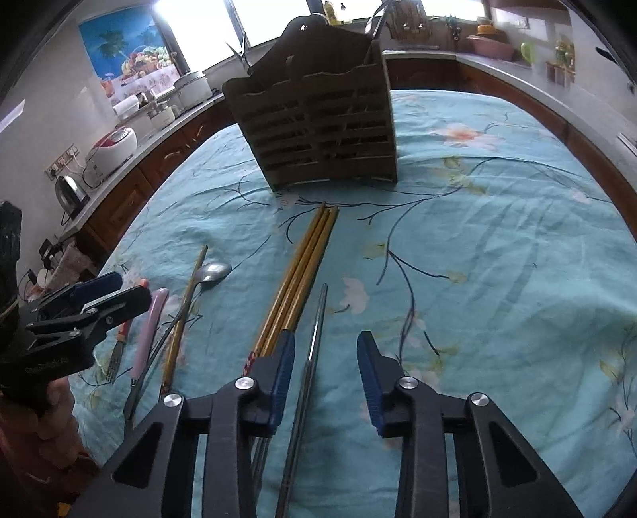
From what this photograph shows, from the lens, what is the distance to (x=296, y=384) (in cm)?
12.1

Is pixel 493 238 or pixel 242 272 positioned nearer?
pixel 493 238

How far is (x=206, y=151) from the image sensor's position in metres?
0.420

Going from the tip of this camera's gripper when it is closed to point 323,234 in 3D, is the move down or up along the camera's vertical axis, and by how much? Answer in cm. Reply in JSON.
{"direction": "up", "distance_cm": 6.5}

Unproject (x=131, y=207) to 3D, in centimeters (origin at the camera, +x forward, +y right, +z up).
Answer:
(73.7, -77.4, 26.3)

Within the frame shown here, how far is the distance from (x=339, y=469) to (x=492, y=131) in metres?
0.383

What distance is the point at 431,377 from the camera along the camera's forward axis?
0.343ft

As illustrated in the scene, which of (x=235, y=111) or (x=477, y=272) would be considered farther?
(x=235, y=111)

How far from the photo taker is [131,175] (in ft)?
2.330

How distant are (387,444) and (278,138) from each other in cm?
23.5

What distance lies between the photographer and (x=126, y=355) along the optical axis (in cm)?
16.4

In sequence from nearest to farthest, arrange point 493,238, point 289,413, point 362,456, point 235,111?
point 362,456
point 289,413
point 493,238
point 235,111

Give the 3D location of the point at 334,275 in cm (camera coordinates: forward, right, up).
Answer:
(15.9, 0.7, -0.2)

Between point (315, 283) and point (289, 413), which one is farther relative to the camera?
point (315, 283)

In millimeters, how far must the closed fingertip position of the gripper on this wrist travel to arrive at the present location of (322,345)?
5

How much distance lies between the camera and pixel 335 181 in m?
0.221

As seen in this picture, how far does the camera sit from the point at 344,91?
5.80 inches

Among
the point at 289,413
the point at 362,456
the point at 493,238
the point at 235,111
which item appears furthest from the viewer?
the point at 235,111

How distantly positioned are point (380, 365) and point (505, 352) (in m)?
0.075

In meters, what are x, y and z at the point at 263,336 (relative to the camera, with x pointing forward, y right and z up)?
(0.140, -0.036, -0.038)

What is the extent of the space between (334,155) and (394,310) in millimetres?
145

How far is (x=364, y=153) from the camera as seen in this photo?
0.631ft

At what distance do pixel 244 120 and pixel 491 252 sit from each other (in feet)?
0.737

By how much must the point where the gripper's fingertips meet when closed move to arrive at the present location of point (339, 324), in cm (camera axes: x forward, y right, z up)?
(0.8, 0.8, 0.7)

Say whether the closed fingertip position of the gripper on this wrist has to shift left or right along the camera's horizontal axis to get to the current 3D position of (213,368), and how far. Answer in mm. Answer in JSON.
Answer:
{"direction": "left", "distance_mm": 72}

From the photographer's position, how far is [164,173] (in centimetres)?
87.5

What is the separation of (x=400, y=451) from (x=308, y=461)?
0.045m
